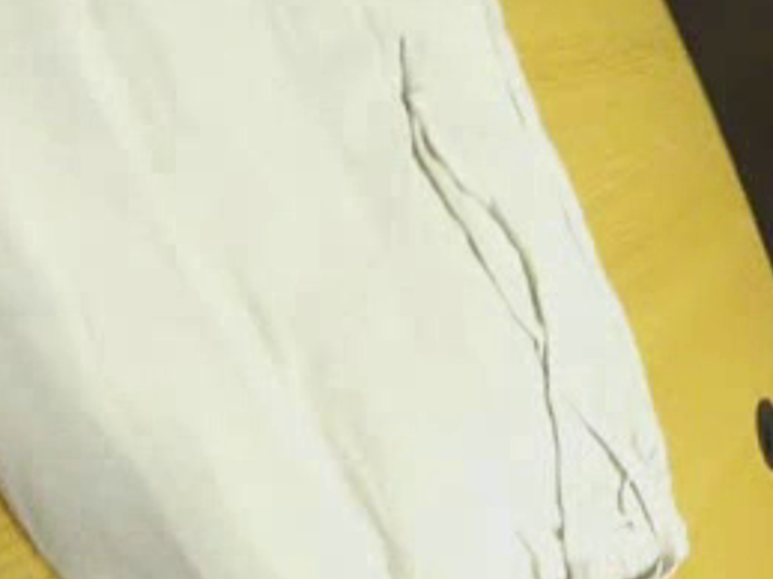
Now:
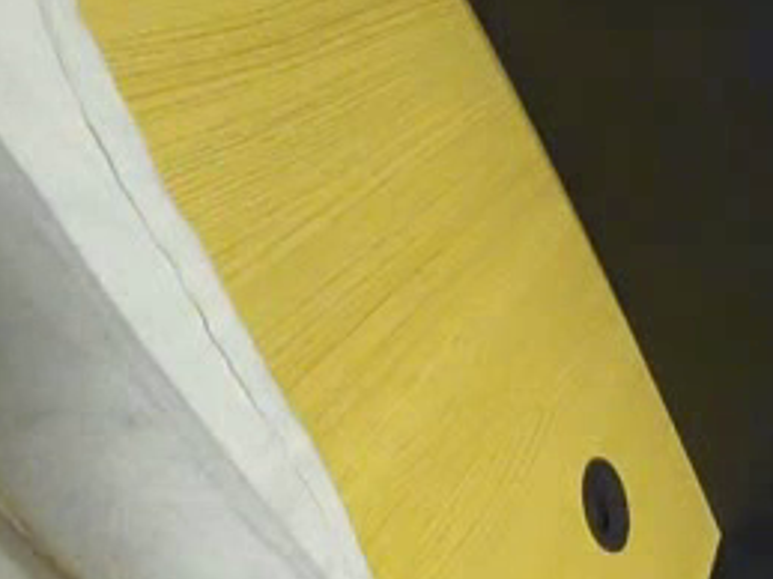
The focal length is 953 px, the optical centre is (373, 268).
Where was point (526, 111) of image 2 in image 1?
[725, 140]
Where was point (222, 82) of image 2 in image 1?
[558, 83]
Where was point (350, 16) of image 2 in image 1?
[619, 52]
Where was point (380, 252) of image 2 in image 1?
[643, 213]
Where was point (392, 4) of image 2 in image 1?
[642, 48]
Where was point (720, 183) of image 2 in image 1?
out of view
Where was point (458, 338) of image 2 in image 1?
[684, 285]
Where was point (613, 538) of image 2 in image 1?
[772, 463]
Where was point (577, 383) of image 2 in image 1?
[753, 343]
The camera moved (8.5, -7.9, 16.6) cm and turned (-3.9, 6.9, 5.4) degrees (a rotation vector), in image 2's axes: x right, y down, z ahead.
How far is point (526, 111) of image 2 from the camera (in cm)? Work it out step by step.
Match in image 1: (725, 140)
Lens distortion: too large to triangulate
Depth ≈ 57.6 cm
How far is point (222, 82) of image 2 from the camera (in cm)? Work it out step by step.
Match in image 1: (558, 83)
Lens distortion: too large to triangulate
Depth ≈ 35.0 cm
